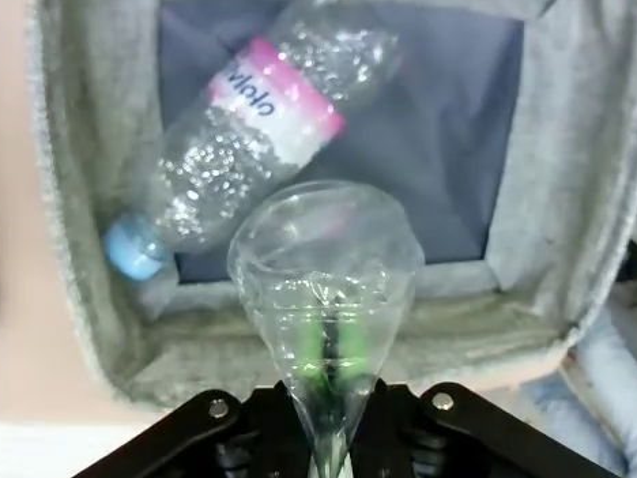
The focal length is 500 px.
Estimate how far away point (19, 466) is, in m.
0.536
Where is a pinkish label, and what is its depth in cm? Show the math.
Position in the image: (259, 86)
Opposite edges: (229, 62), (320, 149)
Span in the image = √((320 − 229)² + (149 − 62)²) = 126 px
Actual span ≈ 5.4 cm
Distance from the camera = focal length × actual span ÷ span in the image = 500 × 5.4 ÷ 126 = 21.4 cm
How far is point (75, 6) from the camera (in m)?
0.173
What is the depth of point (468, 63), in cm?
26.1
